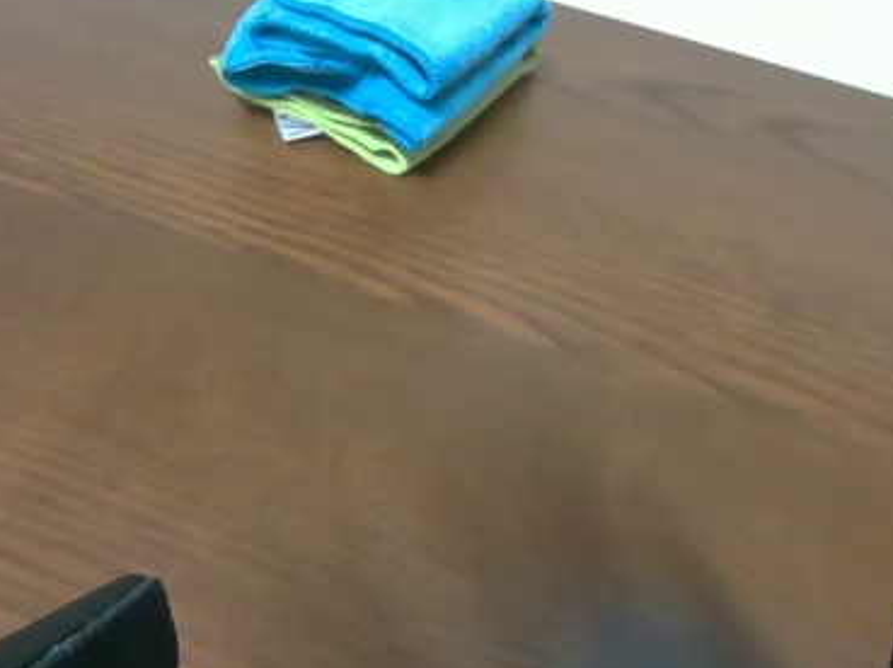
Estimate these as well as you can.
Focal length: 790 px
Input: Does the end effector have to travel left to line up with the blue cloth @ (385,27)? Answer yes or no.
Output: Yes.
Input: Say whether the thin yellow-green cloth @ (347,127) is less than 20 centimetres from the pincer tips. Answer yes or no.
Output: No.
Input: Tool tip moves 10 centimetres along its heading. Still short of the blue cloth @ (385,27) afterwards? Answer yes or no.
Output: Yes.
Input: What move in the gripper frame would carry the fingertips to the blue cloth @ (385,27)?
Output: Left: 6.3 centimetres, up: 4.5 centimetres, forward: 30.3 centimetres.
